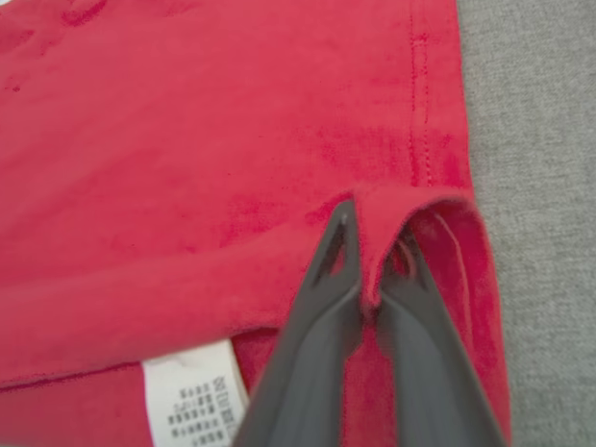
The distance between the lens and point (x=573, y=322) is 0.108 m.
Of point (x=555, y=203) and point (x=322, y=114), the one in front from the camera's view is point (x=555, y=203).
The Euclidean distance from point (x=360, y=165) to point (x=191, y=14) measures 0.137 m.
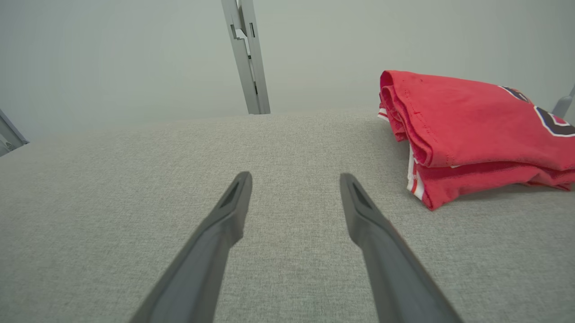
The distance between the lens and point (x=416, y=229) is 0.189 m.
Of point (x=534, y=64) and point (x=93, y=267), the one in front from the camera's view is point (x=93, y=267).
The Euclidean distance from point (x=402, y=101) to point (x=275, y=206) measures 0.172 m.
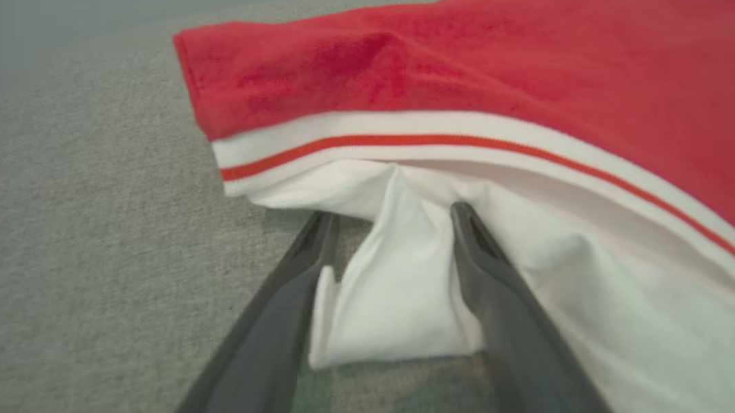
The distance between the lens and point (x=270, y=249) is 0.104 m.
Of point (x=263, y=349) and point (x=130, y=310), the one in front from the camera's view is point (x=263, y=349).
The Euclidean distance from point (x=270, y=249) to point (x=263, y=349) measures 0.042 m.
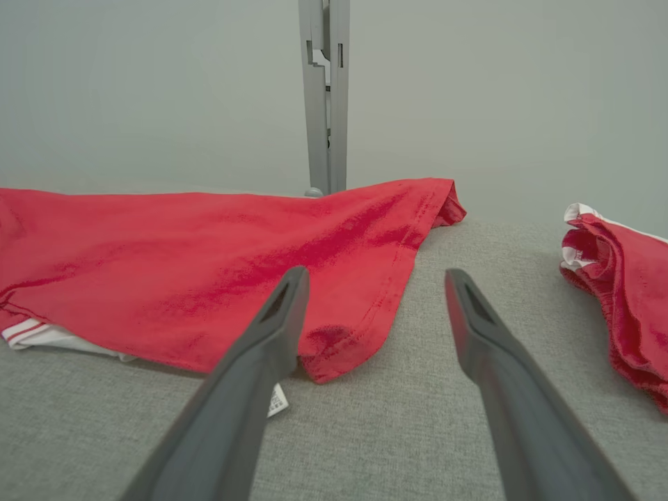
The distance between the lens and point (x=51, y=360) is 0.213 m.
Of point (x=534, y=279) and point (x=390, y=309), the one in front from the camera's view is point (x=390, y=309).
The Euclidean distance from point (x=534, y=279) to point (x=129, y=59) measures 0.752 m.
